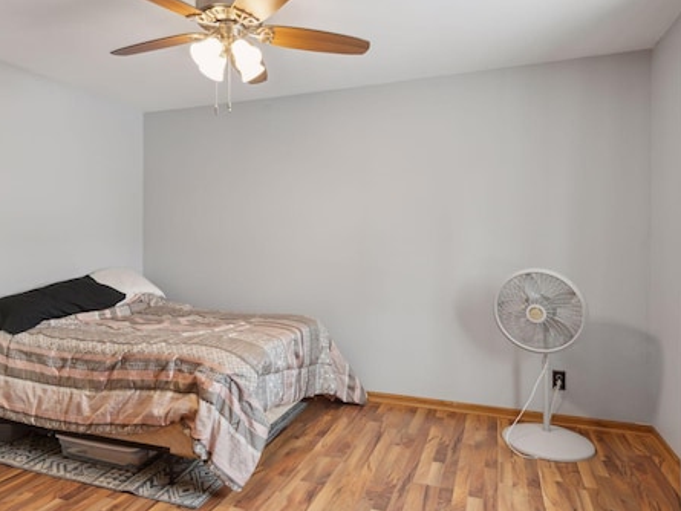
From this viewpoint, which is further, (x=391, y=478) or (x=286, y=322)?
(x=286, y=322)

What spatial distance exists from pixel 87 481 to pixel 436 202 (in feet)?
8.64

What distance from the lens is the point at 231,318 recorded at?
3.31 m

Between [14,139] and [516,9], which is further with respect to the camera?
[14,139]

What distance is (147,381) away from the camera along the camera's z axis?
2307mm

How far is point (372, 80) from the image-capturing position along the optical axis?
3.47 meters

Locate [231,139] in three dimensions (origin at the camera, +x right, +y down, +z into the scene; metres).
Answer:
(-0.90, -0.95, 3.97)

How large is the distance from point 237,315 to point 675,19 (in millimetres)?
3058

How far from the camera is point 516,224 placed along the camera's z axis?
10.7ft

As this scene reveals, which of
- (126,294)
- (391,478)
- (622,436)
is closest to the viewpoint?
(391,478)

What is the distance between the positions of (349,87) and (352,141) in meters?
0.40

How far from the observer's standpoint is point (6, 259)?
308 centimetres

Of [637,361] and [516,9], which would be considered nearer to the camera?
[516,9]

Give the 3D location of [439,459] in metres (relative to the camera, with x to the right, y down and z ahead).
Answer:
(0.53, 1.09, 2.65)

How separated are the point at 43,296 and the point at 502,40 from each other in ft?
10.5

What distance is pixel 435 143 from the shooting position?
3.43 m

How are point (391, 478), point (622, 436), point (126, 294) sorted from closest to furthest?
point (391, 478), point (622, 436), point (126, 294)

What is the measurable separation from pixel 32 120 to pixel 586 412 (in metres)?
4.12

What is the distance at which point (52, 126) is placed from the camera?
11.1ft

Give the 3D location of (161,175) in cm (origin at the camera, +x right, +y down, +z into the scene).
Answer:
(-158, -71, 420)

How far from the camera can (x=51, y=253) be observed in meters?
3.39

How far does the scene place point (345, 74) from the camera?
332 centimetres

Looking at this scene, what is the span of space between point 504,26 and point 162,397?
8.44 feet
